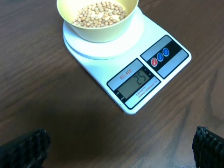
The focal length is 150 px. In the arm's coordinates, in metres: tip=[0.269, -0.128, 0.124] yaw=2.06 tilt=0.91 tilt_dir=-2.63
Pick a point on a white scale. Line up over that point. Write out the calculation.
White scale: pixel (126, 70)
Going straight down, the gripper lands at: (123, 149)
Gap right in the picture ≈ 0.004 m
Gap up in the picture ≈ 0.114 m
Picture right, in the arm's axes = (cos(yaw), sin(yaw)) = (cos(2.06), sin(2.06)) = (-0.470, 0.883)
Picture up, in the arm's axes = (-sin(yaw), cos(yaw)) = (-0.883, -0.470)
Move = gap right · picture right + gap up · picture up = 0.004 · (-0.470, 0.883) + 0.114 · (-0.883, -0.470) = (-0.103, -0.050) m
Target = tip + move = (0.269, -0.128) + (-0.103, -0.050) = (0.166, -0.178) m
Length of the move = √((-0.103)² + (-0.050)²) = 0.114 m
Lined up before moving (within 0.02 m)? 0.114 ≥ 0.02, so no
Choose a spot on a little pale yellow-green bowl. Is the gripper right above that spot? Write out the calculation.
Little pale yellow-green bowl: pixel (98, 32)
Going straight down, the gripper lands at: (123, 149)
Gap right in the picture ≈ -0.035 m
Gap up in the picture ≈ 0.145 m
Picture right, in the arm's axes = (cos(yaw), sin(yaw)) = (cos(2.06), sin(2.06)) = (-0.470, 0.883)
Picture up, in the arm's axes = (-sin(yaw), cos(yaw)) = (-0.883, -0.470)
Move = gap right · picture right + gap up · picture up = -0.035 · (-0.470, 0.883) + 0.145 · (-0.883, -0.470) = (-0.112, -0.099) m
Target = tip + move = (0.269, -0.128) + (-0.112, -0.099) = (0.157, -0.227) m
Length of the move = √((-0.112)² + (-0.099)²) = 0.149 m
Lined up (within 0.02 m)? 0.149 ≥ 0.02, so no
